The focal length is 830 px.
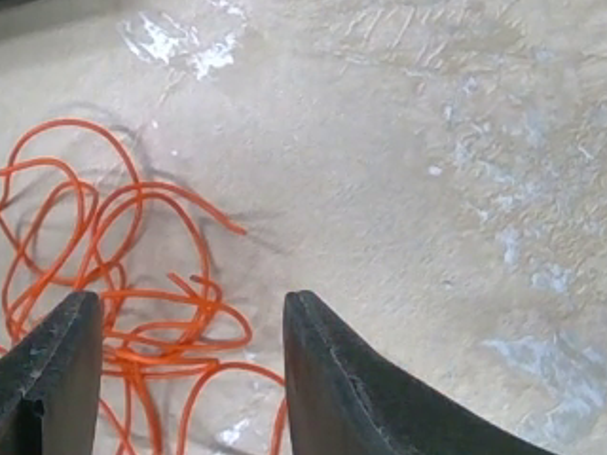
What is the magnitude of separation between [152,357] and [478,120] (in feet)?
0.406

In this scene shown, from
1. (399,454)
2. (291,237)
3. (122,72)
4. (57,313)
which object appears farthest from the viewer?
(122,72)

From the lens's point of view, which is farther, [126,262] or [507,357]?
[126,262]

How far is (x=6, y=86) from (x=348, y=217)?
0.450 feet

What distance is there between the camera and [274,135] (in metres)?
0.253

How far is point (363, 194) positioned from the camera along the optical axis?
24.3 centimetres

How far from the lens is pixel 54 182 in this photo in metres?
0.281

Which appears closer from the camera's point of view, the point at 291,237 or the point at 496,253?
the point at 496,253

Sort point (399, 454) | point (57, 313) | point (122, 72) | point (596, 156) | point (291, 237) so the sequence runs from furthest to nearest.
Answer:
point (122, 72) → point (291, 237) → point (596, 156) → point (57, 313) → point (399, 454)

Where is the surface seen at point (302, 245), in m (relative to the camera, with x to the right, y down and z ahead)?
(-0.001, 0.005, 0.250)

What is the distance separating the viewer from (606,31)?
222 millimetres

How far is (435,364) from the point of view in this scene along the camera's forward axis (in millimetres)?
236

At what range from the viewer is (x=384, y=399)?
95 millimetres

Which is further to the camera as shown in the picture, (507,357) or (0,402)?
(507,357)

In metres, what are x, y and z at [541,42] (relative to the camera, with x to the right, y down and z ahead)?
(0.062, -0.049, 0.227)

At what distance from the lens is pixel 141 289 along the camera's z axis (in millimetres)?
268

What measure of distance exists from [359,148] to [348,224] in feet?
0.073

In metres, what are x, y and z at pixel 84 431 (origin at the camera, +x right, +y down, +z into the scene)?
(-0.033, 0.030, 0.120)

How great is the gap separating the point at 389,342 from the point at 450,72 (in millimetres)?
77

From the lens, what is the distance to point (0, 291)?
11.38 inches

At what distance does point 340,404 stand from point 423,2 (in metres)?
0.169

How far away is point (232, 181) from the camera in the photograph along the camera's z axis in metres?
0.257

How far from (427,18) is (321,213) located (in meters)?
0.063
